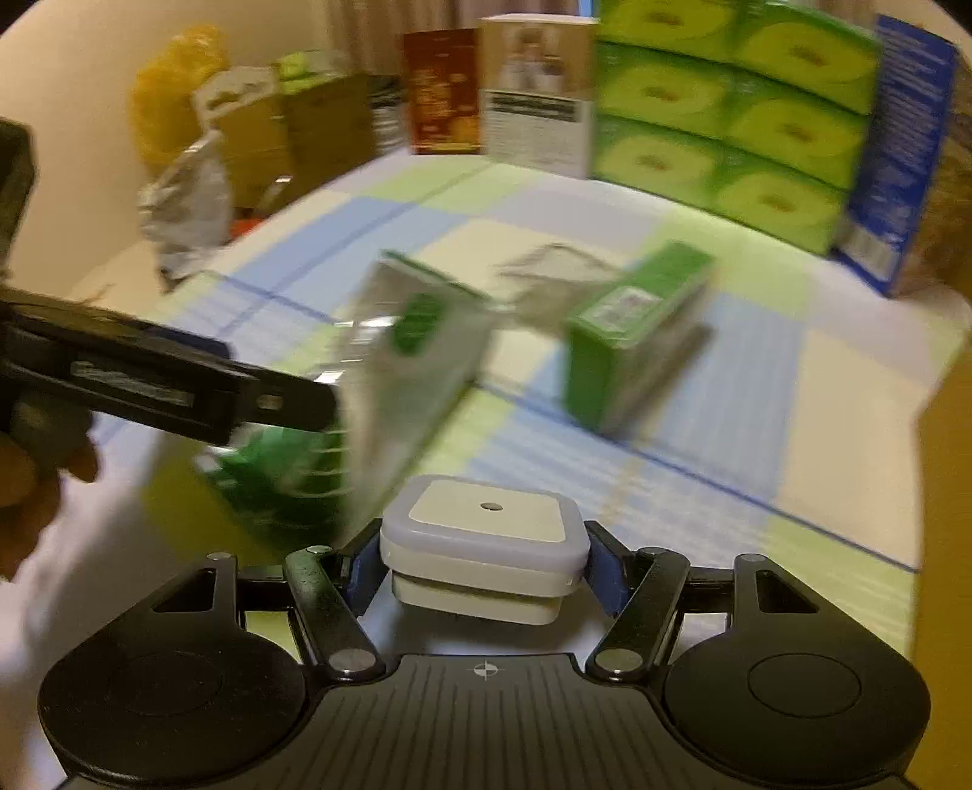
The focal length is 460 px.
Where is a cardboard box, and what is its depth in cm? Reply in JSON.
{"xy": [534, 59], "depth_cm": 35.1}
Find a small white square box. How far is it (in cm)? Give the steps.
Location: (463, 547)
Endpoints: (381, 534), (584, 565)
Size in the image = sqrt((584 - 381)**2 + (565 - 534)**2) = 205 px
Physical size ~ 5.0 cm
Depth = focal length * physical size / size in the image = 460 * 5.0 / 205 = 11.2 cm
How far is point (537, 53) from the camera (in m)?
0.345
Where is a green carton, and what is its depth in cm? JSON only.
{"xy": [626, 338], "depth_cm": 18.0}
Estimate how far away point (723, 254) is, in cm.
32.9
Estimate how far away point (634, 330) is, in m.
0.183
